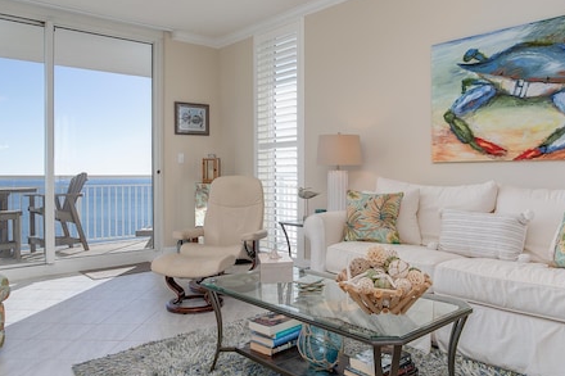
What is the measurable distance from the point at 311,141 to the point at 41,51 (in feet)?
9.49

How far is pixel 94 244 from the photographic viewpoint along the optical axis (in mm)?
5146

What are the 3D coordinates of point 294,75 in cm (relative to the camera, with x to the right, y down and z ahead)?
(13, -118, 478)

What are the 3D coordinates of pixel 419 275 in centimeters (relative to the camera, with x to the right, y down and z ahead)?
(53, 34, 179)

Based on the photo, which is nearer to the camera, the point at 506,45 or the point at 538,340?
the point at 538,340

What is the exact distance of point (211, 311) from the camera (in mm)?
3381

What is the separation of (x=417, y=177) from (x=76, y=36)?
3.83 meters

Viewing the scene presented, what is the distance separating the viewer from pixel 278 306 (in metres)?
1.99

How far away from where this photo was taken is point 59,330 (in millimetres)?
3016

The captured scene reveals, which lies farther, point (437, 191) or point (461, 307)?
point (437, 191)

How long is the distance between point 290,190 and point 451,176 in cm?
183

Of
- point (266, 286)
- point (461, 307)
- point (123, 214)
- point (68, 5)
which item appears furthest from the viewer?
point (123, 214)

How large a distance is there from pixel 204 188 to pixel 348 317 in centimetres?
378

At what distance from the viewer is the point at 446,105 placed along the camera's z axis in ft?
11.4

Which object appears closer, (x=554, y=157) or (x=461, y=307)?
(x=461, y=307)

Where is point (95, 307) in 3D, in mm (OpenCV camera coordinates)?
(-1447, 924, 3526)

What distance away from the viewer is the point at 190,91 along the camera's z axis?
5611mm

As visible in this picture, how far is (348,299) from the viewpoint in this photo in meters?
1.99

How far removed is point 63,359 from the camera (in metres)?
2.54

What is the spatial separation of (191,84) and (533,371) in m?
4.65

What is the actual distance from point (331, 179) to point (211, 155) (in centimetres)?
218

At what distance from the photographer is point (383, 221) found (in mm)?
3311

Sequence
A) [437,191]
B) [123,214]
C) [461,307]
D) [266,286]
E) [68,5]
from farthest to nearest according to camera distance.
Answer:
[123,214] → [68,5] → [437,191] → [266,286] → [461,307]
